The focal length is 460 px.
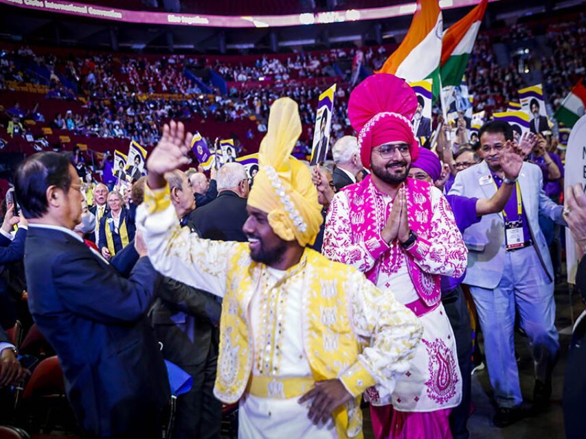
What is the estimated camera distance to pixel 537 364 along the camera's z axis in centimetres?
381

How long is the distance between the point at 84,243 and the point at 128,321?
0.42 meters

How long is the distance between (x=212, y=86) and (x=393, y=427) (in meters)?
29.9

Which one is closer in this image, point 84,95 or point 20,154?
point 20,154

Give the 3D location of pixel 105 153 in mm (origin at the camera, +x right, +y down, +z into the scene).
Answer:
(-6944, -2429, 16771)

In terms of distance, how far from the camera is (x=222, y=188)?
12.9 ft

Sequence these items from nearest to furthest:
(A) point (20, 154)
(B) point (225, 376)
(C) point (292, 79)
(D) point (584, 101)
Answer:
(B) point (225, 376)
(D) point (584, 101)
(A) point (20, 154)
(C) point (292, 79)

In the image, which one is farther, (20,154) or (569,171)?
(20,154)

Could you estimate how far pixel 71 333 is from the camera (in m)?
1.95

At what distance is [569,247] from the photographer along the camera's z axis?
2015mm

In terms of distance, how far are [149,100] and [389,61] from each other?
22330 mm

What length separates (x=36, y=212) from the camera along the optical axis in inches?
78.3

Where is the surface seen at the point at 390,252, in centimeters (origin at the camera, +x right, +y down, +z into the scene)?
(50, 17, 235)

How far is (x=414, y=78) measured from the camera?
14.1 ft

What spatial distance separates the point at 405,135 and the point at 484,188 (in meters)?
1.60

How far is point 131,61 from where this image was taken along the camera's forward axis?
27736 millimetres

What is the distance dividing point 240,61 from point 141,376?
32.1m

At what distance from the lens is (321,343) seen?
169cm

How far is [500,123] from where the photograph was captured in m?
3.60

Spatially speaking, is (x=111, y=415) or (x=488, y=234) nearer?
(x=111, y=415)

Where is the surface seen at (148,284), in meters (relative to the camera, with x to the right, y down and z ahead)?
(-0.64, 0.29, 2.00)

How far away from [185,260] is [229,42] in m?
34.9

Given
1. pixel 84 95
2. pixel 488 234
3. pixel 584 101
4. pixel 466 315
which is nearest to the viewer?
pixel 466 315
